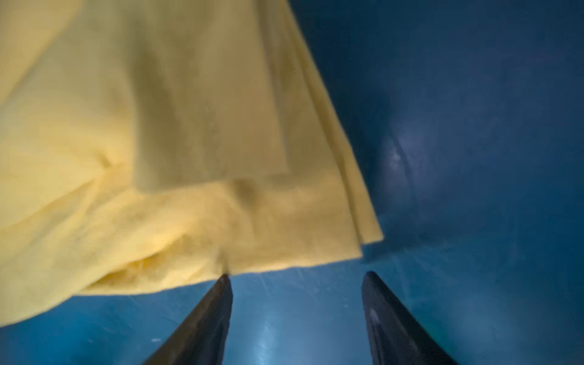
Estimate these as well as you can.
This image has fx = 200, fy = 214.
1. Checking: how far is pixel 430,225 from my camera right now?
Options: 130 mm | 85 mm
85 mm
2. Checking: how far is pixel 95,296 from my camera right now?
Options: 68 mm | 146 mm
146 mm
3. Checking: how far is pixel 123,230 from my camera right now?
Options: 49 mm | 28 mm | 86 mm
86 mm
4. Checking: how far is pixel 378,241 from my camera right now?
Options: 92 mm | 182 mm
92 mm
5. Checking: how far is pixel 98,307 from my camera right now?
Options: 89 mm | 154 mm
154 mm
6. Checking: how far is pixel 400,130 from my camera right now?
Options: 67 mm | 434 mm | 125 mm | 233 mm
67 mm
